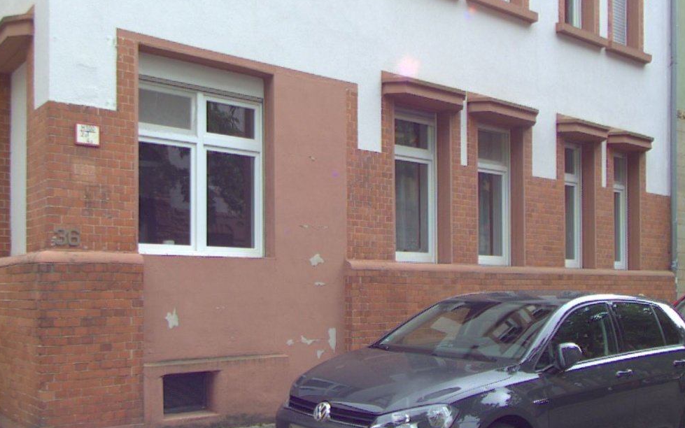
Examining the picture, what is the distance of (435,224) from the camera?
9603 millimetres

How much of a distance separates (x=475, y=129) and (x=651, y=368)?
550 centimetres

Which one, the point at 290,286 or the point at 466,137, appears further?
the point at 466,137

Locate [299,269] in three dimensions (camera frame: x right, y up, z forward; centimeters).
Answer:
(-50, -60, 778)

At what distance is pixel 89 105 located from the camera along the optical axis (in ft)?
20.3

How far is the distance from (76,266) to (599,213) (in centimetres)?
908

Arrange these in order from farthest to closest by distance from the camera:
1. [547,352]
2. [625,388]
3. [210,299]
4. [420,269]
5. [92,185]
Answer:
[420,269] → [210,299] → [92,185] → [625,388] → [547,352]

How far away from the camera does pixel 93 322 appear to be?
5908 millimetres

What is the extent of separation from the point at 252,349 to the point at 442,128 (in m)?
4.19

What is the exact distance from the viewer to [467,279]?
9.55 meters

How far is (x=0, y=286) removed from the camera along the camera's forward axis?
629 centimetres

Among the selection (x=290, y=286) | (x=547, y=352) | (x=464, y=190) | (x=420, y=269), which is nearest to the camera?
(x=547, y=352)

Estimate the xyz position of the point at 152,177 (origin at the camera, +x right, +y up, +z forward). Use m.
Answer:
(-3.38, 0.65, 12.07)

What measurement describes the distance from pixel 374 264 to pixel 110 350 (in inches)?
139

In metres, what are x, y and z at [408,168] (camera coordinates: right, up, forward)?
(0.88, 0.60, 9.99)

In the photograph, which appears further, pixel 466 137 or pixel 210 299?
pixel 466 137

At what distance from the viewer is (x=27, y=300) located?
564 centimetres

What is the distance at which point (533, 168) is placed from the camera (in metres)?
11.0

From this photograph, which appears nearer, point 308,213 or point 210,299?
point 210,299

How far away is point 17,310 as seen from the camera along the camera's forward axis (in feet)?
19.1

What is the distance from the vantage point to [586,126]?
459 inches

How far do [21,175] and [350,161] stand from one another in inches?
150

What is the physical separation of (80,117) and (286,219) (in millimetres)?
2537
